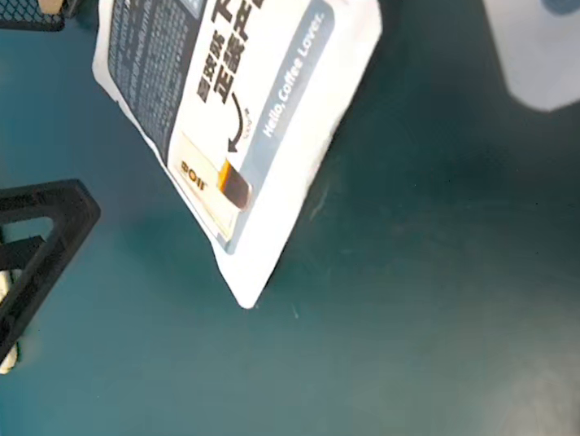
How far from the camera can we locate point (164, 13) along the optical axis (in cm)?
17.8

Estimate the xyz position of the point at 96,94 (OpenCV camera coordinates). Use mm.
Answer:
(-87, -51, 242)

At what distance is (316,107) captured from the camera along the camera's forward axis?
13.8cm

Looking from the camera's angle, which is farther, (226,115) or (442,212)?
(226,115)

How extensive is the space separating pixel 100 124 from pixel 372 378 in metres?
0.17

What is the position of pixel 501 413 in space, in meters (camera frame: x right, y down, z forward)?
(0.044, 0.038, 0.116)

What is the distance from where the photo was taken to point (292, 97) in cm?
14.2

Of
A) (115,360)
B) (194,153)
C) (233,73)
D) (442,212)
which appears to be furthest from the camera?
(115,360)

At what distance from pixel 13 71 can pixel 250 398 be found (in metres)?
0.25

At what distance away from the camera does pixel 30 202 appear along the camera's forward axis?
0.573 ft

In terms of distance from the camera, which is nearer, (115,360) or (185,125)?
(185,125)

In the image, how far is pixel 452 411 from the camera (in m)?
0.12

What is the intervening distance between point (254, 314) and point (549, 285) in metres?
0.09

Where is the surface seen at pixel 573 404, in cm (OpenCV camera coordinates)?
(5.3, 3.3, 10.5)

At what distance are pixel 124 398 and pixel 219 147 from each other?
0.15 meters

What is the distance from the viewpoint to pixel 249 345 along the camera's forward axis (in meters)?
0.18

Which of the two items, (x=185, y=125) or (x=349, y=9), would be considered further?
(x=185, y=125)

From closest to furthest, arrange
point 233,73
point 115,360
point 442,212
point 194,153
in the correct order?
point 442,212 → point 233,73 → point 194,153 → point 115,360

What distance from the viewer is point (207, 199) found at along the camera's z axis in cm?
17.6

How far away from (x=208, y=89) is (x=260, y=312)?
0.07 m

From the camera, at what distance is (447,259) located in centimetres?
12.0

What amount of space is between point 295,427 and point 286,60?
0.10 metres

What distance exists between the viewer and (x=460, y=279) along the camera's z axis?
0.390ft
